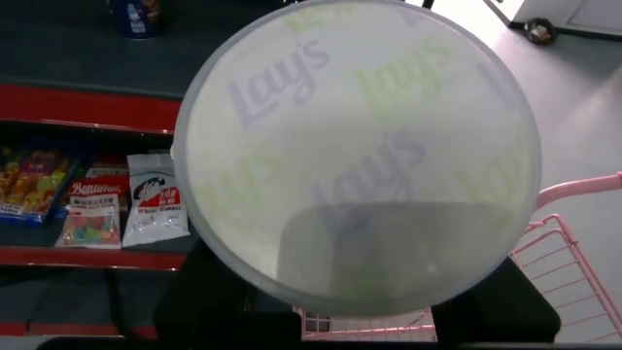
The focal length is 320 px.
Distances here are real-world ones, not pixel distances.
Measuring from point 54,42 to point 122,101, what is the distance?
16.2cm

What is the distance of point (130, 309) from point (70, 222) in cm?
42.9

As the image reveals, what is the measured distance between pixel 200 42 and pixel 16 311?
104.2cm

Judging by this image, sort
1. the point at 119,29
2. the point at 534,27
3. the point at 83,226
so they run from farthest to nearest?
the point at 534,27
the point at 83,226
the point at 119,29

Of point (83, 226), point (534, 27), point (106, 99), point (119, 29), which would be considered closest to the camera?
point (106, 99)

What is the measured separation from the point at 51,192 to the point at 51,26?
412mm

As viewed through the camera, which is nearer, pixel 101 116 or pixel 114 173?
pixel 101 116

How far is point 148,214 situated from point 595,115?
10.034 feet

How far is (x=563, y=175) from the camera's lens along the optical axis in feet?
6.535

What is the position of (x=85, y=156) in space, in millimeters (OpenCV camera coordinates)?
(-540, -51, 773)

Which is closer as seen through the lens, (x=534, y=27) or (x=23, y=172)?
(x=23, y=172)

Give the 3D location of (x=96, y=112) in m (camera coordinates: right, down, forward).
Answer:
(-0.239, -0.074, 0.362)

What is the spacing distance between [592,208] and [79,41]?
225.0 cm

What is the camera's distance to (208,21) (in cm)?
50.7

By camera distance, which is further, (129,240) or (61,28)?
(129,240)

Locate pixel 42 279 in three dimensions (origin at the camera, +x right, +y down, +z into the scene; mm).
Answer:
(-826, 318, 997)

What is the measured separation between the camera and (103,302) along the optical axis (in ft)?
3.207

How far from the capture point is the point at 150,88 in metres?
0.367

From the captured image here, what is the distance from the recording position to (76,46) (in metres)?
0.413

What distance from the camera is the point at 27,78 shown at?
0.356m

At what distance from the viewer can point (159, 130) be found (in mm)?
372

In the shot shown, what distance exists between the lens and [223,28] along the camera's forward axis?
498 mm

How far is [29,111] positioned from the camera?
0.361 m
